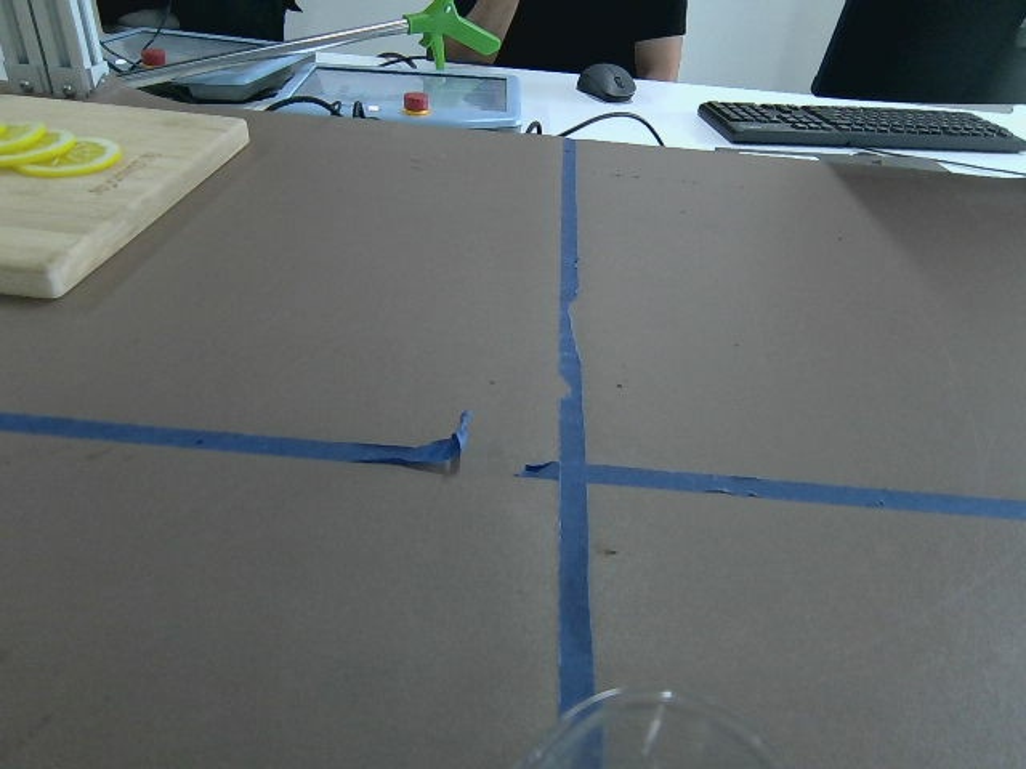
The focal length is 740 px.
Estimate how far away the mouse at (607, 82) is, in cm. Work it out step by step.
True span ≈ 8.6 cm
Endpoints: (584, 72), (634, 94)
Span in pixels = sqrt((634 - 584)^2 + (94 - 72)^2) = 55 px
Depth = focal length * true span / span in pixels = 740 * 8.6 / 55 = 115.7 cm
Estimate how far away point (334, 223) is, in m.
0.435
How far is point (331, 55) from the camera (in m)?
1.072
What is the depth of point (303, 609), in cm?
21.6
